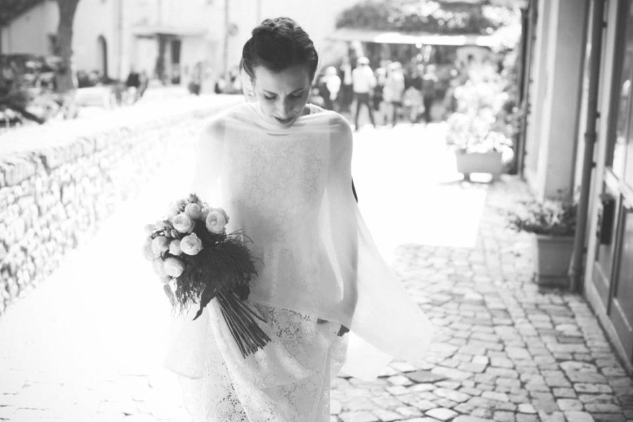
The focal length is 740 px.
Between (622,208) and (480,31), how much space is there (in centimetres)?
2707

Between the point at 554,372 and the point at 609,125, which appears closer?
the point at 554,372

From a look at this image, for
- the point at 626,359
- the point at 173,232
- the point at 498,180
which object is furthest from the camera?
the point at 498,180

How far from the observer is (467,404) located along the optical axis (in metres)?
4.41

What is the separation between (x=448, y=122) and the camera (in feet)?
44.0

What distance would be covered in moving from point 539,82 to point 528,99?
108 centimetres

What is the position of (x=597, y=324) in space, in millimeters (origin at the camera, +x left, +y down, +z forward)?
(-2210, 891, 5828)

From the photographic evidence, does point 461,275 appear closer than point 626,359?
No

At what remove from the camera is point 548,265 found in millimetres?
6820

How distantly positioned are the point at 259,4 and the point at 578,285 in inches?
1208

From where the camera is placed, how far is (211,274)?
7.53 feet

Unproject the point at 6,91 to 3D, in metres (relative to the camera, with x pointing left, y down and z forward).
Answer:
(8.06, -3.09, 19.22)

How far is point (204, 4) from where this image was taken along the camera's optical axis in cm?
3600

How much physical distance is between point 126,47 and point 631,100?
35.1m

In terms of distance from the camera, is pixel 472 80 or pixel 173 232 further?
pixel 472 80

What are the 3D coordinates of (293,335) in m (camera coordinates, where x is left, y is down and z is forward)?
(0.08, 0.42, 2.52)

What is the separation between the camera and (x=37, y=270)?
6301mm

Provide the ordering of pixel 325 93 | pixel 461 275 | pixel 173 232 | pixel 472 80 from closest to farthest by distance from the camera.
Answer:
pixel 173 232 < pixel 461 275 < pixel 472 80 < pixel 325 93

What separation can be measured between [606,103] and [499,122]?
23.9 ft

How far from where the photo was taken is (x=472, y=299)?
6508 mm

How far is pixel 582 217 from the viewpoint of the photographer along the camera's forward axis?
641 centimetres

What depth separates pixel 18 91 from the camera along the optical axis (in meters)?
19.2

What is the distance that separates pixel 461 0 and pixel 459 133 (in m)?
20.8
